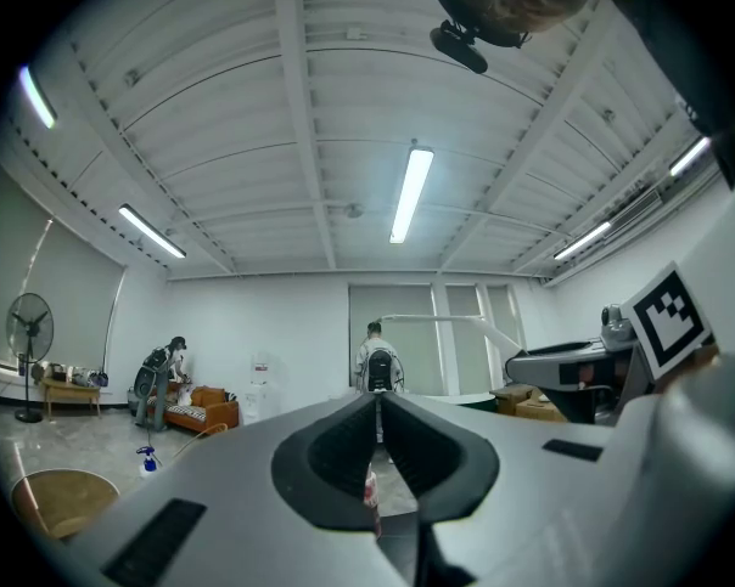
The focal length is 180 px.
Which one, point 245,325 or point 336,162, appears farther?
point 245,325

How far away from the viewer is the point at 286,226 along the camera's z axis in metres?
2.242

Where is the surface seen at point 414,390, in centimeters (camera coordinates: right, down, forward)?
(73.3, 154.0, 262.7)

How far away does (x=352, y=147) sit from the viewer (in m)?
1.325

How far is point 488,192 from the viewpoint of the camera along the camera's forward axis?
167.3cm

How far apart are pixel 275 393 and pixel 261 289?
5.680ft

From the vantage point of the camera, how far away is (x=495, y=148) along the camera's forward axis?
3.947ft

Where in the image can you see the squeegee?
(435, 317)

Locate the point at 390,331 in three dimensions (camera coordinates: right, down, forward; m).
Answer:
(0.370, 0.624, 2.963)

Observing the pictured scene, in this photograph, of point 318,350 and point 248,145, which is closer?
point 248,145

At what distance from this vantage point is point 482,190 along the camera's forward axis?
167.5cm

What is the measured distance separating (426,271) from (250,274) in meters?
3.167

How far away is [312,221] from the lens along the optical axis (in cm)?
219.2

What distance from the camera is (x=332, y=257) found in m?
2.645

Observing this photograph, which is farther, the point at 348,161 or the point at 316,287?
the point at 316,287

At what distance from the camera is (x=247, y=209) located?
1854 millimetres

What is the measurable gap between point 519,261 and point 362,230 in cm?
313.0

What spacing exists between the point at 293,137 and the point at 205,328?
3.297 m
